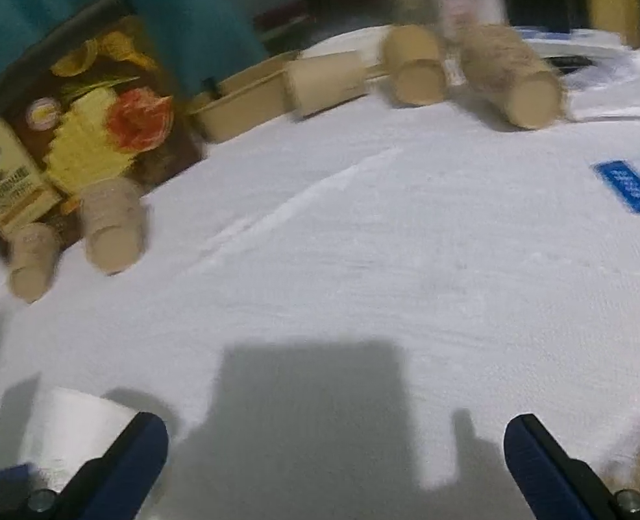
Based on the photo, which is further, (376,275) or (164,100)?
(164,100)

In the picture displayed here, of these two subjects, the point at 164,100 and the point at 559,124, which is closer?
the point at 559,124

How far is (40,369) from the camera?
0.304m

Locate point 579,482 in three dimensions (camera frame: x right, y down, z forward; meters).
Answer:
(0.057, 0.047, 0.063)

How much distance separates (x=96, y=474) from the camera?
73mm

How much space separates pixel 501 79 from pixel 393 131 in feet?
0.382

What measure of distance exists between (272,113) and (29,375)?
0.420 meters

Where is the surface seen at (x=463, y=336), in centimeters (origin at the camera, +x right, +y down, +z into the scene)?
(6.8, 3.6, 18.0)

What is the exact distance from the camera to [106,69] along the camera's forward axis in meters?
0.388

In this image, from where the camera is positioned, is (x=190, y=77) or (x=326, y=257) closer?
(x=326, y=257)

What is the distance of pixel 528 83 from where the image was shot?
0.806 ft

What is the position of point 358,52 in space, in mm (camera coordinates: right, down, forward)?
(42, -241, 414)

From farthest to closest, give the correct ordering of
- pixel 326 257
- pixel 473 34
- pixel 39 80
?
pixel 39 80 → pixel 473 34 → pixel 326 257

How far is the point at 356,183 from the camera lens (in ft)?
1.016

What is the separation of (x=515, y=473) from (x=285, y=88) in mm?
486

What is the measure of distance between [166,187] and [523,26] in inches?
19.85

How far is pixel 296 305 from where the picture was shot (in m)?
0.236

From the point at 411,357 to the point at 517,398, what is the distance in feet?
0.180

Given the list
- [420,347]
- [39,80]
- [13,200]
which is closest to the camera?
[420,347]

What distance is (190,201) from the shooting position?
0.410 metres

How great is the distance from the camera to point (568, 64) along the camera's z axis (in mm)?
316

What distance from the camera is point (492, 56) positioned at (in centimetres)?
26.7

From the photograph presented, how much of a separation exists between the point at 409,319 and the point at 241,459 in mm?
111
